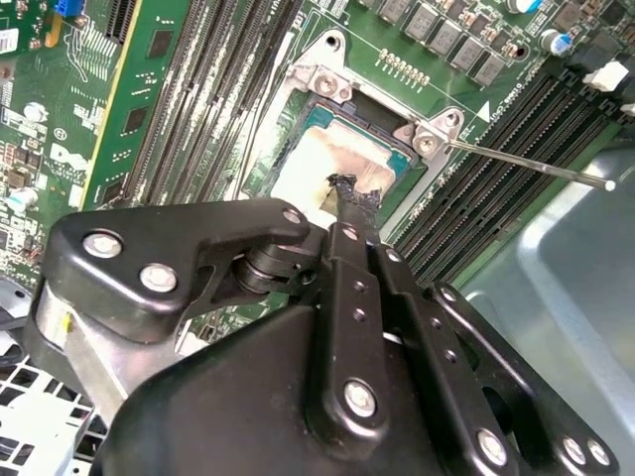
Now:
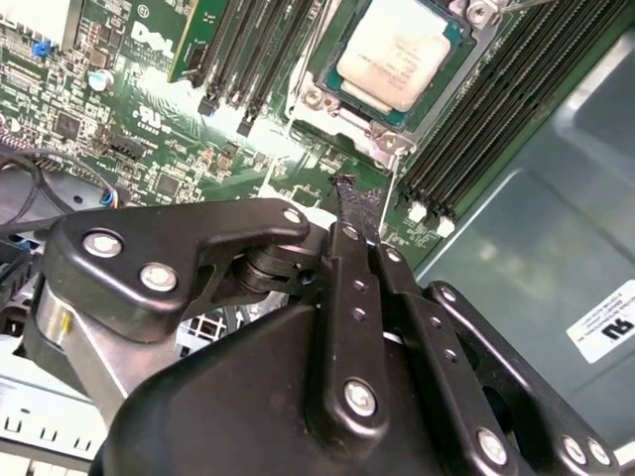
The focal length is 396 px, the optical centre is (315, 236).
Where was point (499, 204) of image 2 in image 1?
hidden
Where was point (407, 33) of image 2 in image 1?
[346, 163]
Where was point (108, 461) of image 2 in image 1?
on the gripper
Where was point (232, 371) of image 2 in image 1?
on the gripper
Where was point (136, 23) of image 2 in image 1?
[54, 145]
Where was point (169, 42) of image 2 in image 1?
[91, 162]
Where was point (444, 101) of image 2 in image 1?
[396, 221]
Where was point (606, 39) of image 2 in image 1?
[573, 166]
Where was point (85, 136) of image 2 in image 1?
[15, 246]
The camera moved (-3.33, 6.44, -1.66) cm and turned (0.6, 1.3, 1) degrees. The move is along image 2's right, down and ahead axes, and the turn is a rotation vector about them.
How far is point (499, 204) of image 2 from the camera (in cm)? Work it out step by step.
In image 1: hidden, so can't triangulate
Depth by eye ≈ 21.8 cm
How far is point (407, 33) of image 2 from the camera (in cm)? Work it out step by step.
In image 1: (346, 163)
Lens distortion: small
Corrected for the turn = (346, 163) rotated by (-0.6, -1.3, -1) degrees = (336, 167)
Shift in y = 167 - 33 = 134 px
Pixels from centre = 167 - 236 = -69 px
Depth = (focal length * move down - pixels from centre * move ahead) / shift = (396 * 6.44 - (-69) * (-1.66)) / 134 = (2550.24 - 114.54) / 134 = 2435.7 / 134 = 18.2 cm
